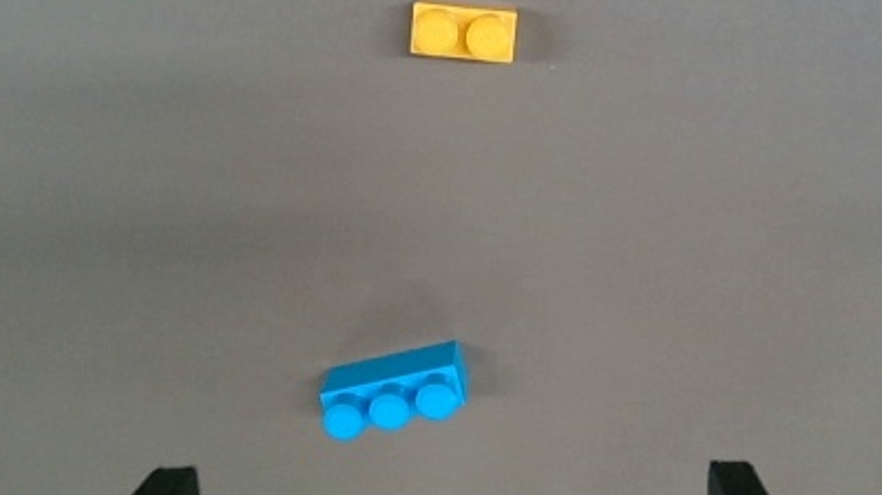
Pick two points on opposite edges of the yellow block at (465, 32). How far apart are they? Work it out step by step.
Actual size ≈ 6.4 cm
Endpoints: (409, 27), (517, 37)
Size in the image = sqrt((517 - 409)^2 + (37 - 27)^2) = 108 px
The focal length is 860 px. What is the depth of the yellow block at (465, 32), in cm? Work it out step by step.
Distance from the camera = focal length * actual size / size in the image = 860 * 6.4 / 108 = 51.0 cm
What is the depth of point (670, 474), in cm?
64.4
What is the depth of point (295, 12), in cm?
54.9
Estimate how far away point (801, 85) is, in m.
0.570
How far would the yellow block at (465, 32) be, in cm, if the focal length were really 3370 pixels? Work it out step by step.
Distance from the camera = focal length * actual size / size in the image = 3370 * 6.4 / 108 = 199.7 cm
